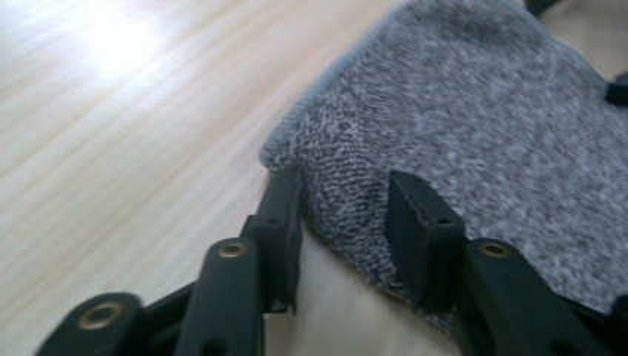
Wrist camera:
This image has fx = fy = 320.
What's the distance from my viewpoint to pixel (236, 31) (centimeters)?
15.6cm

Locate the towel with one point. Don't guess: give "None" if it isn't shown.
(480, 125)

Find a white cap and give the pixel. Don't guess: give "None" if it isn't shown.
None

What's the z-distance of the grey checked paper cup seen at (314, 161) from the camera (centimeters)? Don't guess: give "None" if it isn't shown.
None

